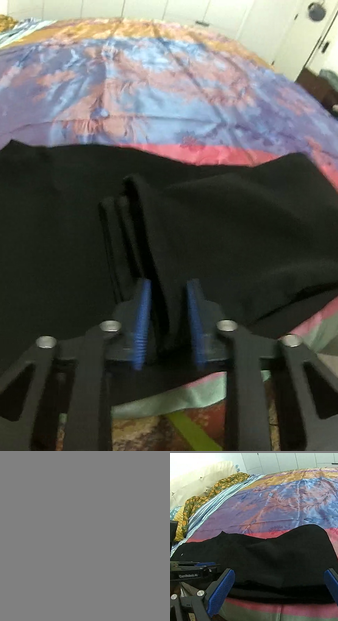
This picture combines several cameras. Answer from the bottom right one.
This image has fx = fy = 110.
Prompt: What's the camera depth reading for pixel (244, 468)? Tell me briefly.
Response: Pixel (244, 468) lies at roughly 218 cm from the camera.

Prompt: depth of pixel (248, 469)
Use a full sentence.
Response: By my estimate, pixel (248, 469) is 224 cm from the camera.

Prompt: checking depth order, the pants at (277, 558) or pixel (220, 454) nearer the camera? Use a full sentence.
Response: The nearer to the camera, of the pants at (277, 558) and pixel (220, 454), is the pants at (277, 558).

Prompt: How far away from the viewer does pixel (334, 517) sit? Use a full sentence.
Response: Relative to the camera, pixel (334, 517) sits at a depth of 29 cm.

